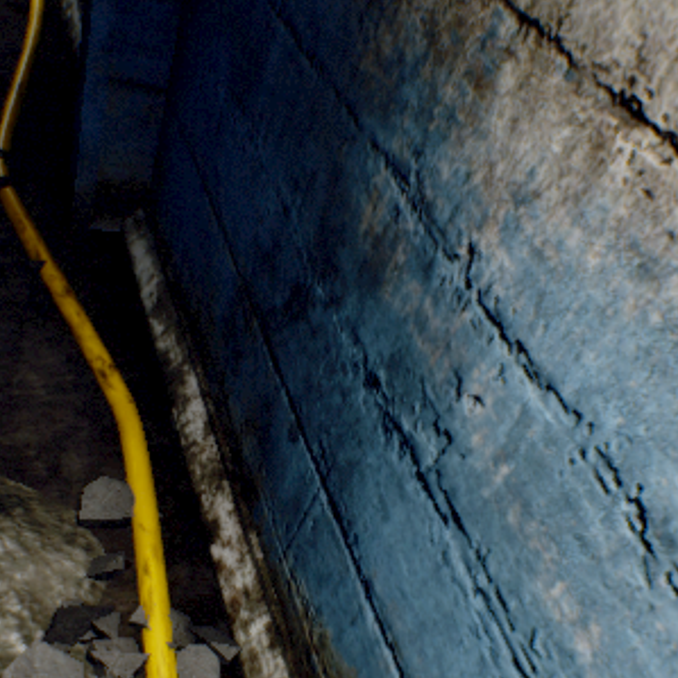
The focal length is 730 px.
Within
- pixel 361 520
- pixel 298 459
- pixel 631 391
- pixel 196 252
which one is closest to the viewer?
pixel 631 391

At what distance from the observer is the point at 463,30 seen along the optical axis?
4.20 ft

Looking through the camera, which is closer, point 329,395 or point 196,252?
point 329,395

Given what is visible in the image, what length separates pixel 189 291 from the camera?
8.59 ft

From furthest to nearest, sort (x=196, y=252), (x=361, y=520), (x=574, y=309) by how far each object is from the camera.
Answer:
(x=196, y=252)
(x=361, y=520)
(x=574, y=309)

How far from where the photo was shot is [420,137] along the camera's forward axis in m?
1.37

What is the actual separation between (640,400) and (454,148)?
0.56m

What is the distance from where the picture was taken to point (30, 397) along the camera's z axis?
2336mm

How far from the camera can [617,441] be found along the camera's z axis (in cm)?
95

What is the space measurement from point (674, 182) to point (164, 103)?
2390 millimetres

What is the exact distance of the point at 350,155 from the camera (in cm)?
160

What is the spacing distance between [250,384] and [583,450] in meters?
1.23

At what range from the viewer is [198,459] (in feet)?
7.52

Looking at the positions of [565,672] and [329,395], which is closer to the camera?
[565,672]

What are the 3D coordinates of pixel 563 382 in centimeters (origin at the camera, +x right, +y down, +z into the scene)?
(31, 7, 104)

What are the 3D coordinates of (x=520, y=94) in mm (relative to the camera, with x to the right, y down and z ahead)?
(262, -348, 1152)

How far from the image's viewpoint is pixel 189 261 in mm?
2622

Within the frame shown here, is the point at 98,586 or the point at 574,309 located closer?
the point at 574,309

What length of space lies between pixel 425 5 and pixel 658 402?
844 mm

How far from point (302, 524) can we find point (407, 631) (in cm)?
48

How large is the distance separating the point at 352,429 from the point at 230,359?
2.58 ft

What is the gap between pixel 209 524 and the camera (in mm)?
2134

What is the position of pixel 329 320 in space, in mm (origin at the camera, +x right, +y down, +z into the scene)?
(-26, -29, 1659)
